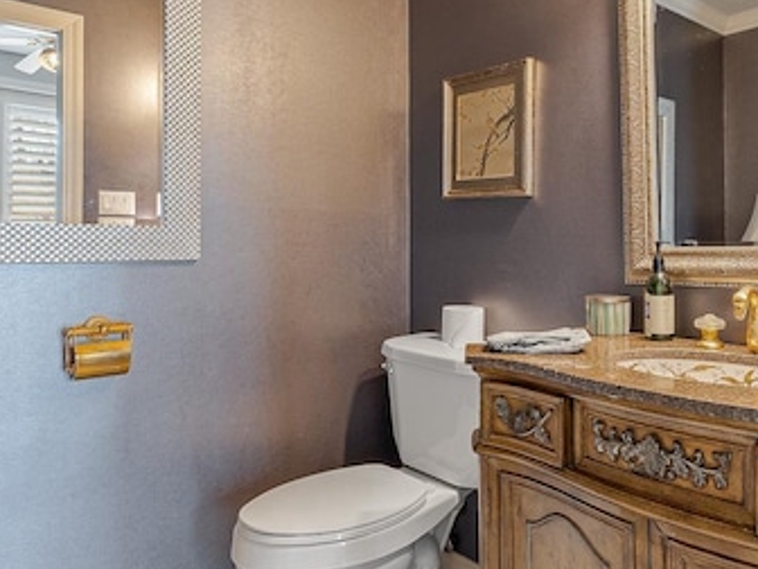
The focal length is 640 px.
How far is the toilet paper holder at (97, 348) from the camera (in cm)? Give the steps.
Edges: (62, 345), (133, 345)
Real span: about 17.8 cm
Span in pixels = 133 - 62 = 71 px
Depth = focal length * real span / span in pixels = 640 * 17.8 / 71 = 160.5 cm
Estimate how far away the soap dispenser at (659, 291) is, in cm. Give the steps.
Edges: (659, 242), (658, 340)
Real span: about 22.4 cm
Span in pixels = sqrt((659 - 658)^2 + (340 - 242)^2) = 98 px
Depth = focal length * real span / span in pixels = 640 * 22.4 / 98 = 146.3 cm
